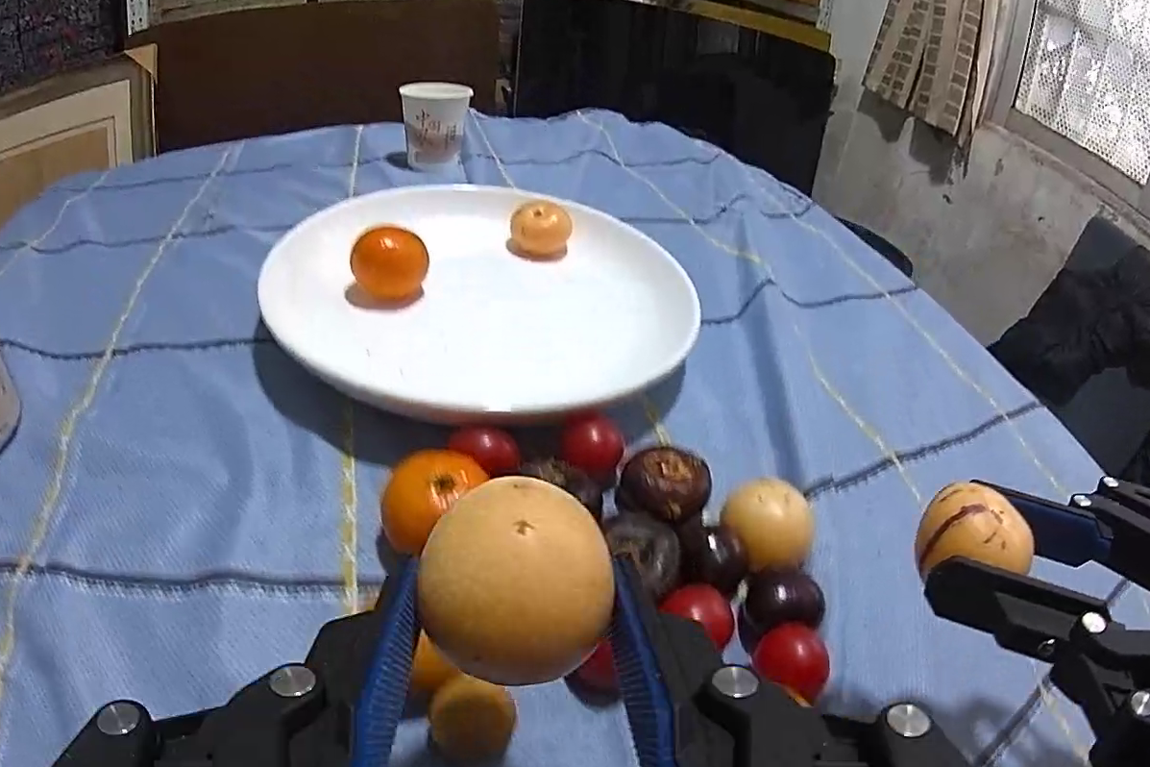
i need the depth for the paper cup
In centimeters, please.
51.7

Determine whether the large tan round fruit is narrower than 4.7 centimeters. (yes/no)
yes

Between the large tan round fruit and the white plate, which is at greater depth?
white plate

What is the direct line distance between the large tan round fruit near (x=516, y=581) and the white plate near (x=617, y=359) (centimeters)?
24.4

